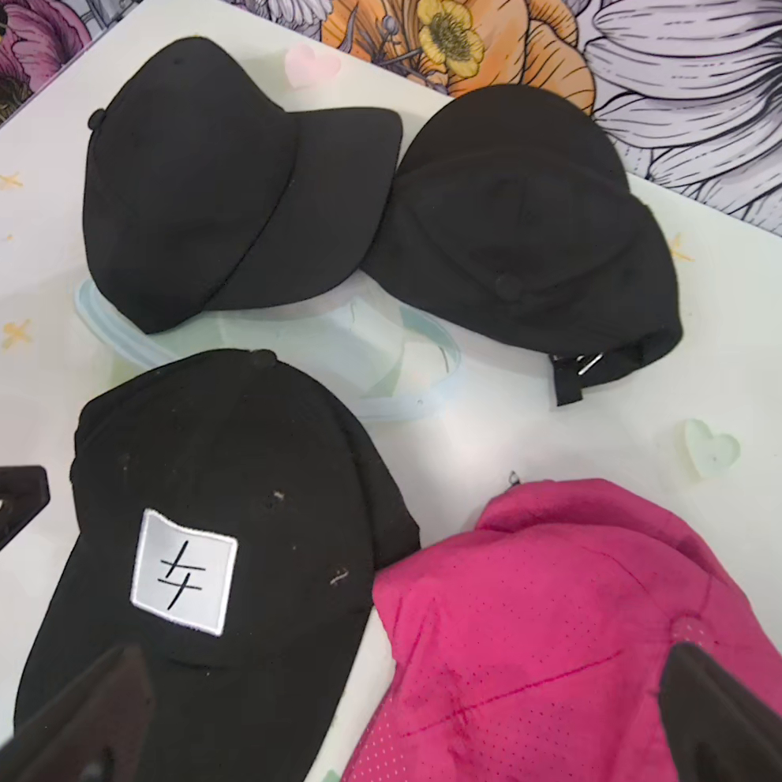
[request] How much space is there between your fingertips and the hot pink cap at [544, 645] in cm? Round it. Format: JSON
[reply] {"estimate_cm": 17}
